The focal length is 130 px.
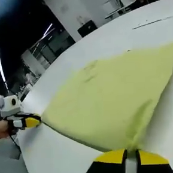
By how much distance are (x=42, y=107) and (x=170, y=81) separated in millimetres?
462

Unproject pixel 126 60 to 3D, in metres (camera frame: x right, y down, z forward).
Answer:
(0.081, -0.056, 0.251)

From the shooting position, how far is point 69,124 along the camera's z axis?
0.758 feet

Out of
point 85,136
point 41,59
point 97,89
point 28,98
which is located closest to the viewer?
point 85,136

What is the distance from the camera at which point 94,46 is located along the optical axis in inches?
23.92

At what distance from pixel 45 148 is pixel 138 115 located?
0.740 feet

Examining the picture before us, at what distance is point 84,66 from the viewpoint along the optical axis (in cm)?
44.9

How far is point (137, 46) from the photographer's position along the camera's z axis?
0.283 metres

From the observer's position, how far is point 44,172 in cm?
19.5

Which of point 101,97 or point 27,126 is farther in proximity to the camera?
point 27,126

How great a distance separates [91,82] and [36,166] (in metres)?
0.236

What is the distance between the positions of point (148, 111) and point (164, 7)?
59.2cm

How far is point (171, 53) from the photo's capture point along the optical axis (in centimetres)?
16.6

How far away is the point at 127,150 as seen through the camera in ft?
0.356

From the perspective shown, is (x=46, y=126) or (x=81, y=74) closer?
(x=46, y=126)

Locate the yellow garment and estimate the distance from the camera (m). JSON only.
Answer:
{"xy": [110, 96], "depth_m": 0.190}

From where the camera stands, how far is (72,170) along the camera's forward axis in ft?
0.493

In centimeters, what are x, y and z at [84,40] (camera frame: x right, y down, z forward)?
(-3.6, -42.3, 112.7)
